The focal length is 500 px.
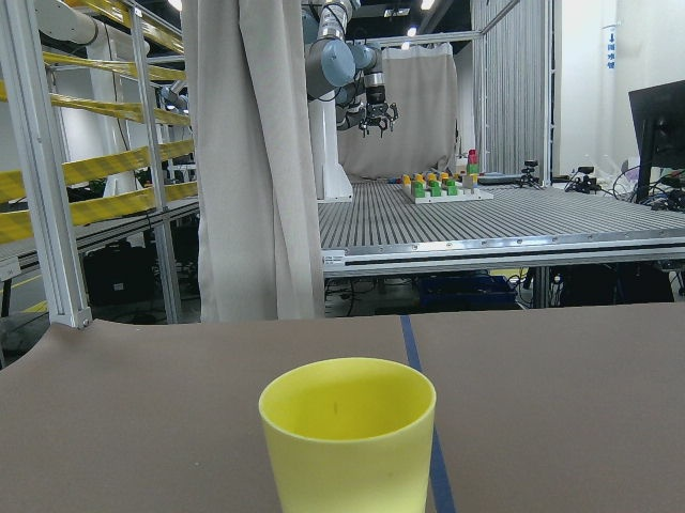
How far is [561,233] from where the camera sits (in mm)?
1160

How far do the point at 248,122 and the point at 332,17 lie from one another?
688 millimetres

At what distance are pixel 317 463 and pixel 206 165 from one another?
0.959 metres

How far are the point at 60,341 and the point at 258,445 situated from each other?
0.328m

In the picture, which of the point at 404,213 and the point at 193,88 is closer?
the point at 193,88

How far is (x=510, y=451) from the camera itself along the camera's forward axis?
31.5 cm

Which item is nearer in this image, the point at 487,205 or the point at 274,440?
the point at 274,440

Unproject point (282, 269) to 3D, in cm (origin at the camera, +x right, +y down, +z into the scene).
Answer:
(-13.3, 2.3, 108.4)

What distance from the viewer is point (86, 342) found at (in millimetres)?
547

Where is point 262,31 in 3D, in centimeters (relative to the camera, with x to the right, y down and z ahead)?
(-16.2, -46.2, 100.7)

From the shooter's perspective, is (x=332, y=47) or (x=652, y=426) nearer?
(x=652, y=426)

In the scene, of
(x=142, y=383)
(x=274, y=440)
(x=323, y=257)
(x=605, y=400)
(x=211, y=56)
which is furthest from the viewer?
(x=323, y=257)

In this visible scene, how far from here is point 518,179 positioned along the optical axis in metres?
2.453

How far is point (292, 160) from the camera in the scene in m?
1.042

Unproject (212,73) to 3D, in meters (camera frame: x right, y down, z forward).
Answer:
(-0.269, -0.385, 1.027)

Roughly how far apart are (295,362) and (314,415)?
8.68 inches

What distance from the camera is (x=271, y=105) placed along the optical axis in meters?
1.020

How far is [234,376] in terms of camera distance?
0.446 meters

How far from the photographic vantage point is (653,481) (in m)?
0.278

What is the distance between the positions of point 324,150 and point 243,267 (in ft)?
3.922

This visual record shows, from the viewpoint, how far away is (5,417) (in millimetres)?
398

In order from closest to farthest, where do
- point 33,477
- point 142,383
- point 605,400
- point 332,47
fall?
point 33,477
point 605,400
point 142,383
point 332,47

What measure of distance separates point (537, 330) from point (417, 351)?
13.0cm
